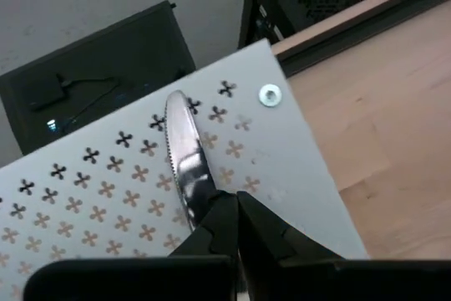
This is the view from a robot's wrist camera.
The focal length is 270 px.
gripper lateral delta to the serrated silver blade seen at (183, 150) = 2 centimetres to the left
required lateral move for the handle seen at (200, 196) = left
